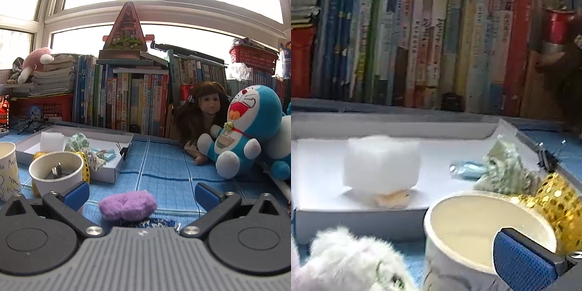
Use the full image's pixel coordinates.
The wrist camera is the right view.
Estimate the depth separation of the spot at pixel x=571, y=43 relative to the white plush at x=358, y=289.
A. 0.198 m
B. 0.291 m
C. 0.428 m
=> C
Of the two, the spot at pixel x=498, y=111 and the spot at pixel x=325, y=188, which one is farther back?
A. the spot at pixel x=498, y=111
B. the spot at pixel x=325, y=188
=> A
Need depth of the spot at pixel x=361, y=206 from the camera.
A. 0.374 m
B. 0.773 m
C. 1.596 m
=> A
